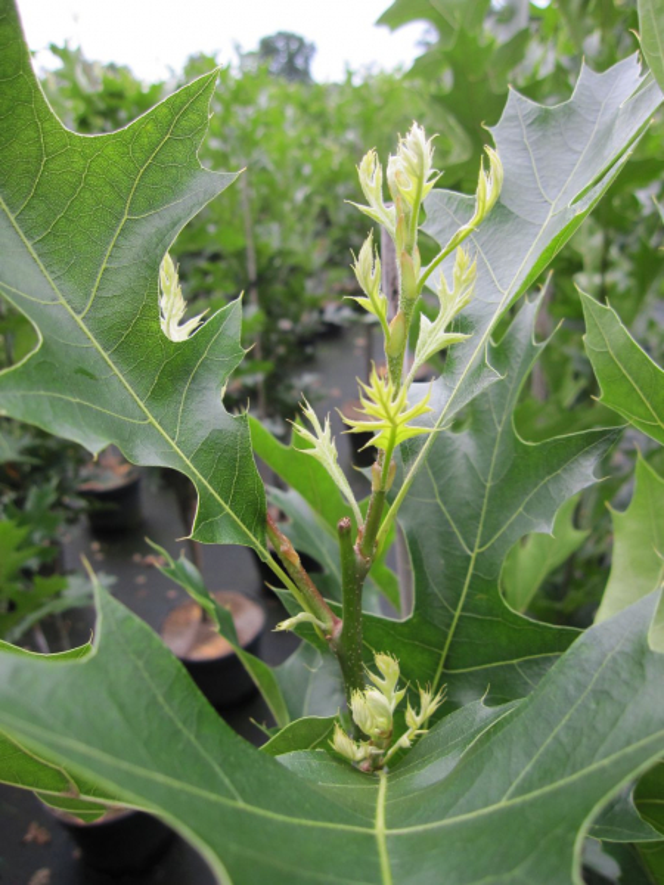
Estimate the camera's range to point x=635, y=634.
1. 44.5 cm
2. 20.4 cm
2.
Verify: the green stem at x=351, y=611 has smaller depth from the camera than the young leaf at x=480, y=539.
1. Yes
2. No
1.
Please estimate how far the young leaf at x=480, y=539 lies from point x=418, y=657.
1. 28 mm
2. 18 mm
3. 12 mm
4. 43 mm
4.
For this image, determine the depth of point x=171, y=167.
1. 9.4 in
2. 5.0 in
1.
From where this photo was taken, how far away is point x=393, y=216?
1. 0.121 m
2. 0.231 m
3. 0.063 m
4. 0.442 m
2.
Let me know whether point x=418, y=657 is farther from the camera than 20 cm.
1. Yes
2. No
1.
